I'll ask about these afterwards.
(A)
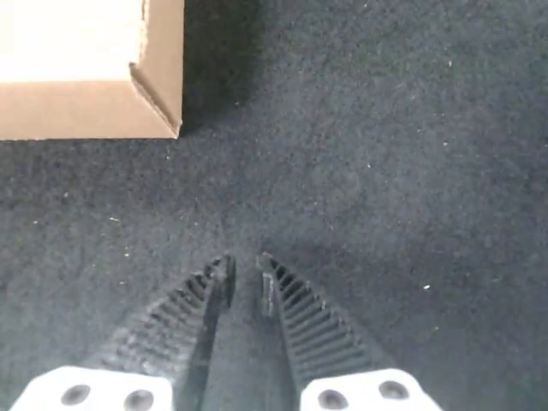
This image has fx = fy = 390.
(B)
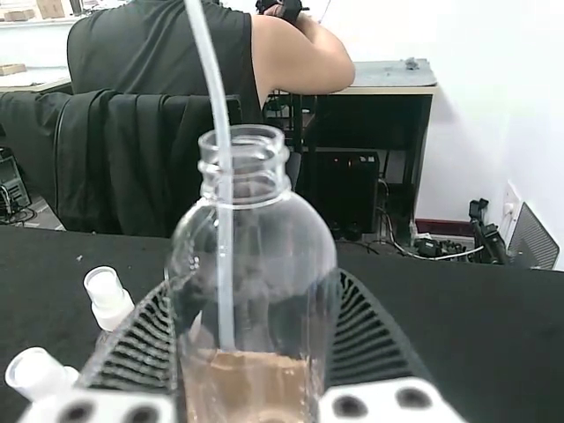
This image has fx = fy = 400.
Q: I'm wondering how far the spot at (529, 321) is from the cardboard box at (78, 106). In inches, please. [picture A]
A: about 6.5 inches
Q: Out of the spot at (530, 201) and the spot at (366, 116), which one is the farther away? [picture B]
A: the spot at (366, 116)
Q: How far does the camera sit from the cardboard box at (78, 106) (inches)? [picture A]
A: about 4.3 inches
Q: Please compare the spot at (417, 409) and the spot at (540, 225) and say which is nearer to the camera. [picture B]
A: the spot at (417, 409)
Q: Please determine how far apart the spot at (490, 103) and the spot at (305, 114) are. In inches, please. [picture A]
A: about 2.7 inches
